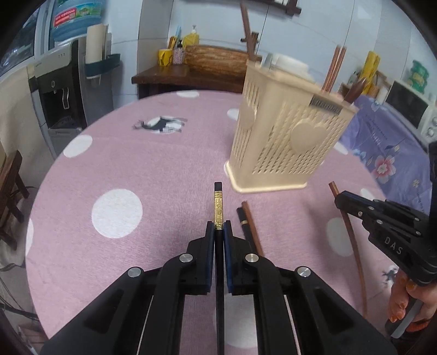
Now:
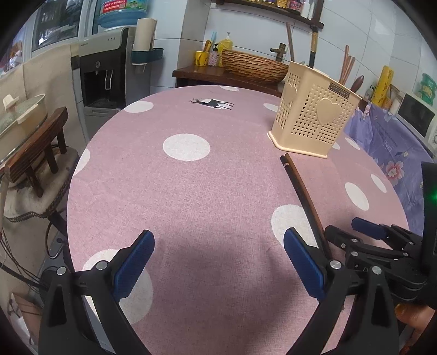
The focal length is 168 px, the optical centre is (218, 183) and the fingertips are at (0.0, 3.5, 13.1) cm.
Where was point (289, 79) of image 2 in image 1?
[247, 94]
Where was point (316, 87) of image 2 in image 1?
[288, 105]
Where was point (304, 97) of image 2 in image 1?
[269, 124]
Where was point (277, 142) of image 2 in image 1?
[236, 182]
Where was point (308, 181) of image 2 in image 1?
[273, 242]
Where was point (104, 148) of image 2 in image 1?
[43, 218]
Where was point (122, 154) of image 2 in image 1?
[57, 229]
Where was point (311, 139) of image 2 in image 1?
[282, 173]
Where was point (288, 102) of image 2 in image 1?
[245, 130]
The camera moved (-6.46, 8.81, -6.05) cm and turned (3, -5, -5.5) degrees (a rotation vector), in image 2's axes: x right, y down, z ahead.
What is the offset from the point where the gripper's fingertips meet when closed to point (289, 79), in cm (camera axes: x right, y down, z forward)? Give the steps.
Same point in image 1: (247, 94)
Lens distortion: too large to triangulate
Depth by eye ≈ 22.6 cm
Right of the camera ≈ 12.0 cm
Down from the camera ≈ -17.6 cm
From the fingertips = (right, down, depth) − fingertips = (12.0, -17.6, 22.6) − (0.0, 3.5, 13.1) = (12.0, -21.1, 9.5) cm
Between the fingers? no
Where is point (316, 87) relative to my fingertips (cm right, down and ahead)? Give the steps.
Same point in image 1: (288, 105)
Lens distortion: too large to triangulate
Depth by eye ≈ 19.1 cm
Right of the camera ≈ 14.7 cm
Down from the camera ≈ -14.5 cm
From the fingertips = (right, down, depth) − fingertips = (14.7, -14.5, 19.1) − (0.0, 3.5, 13.1) = (14.7, -18.0, 6.0) cm
Between the fingers? no
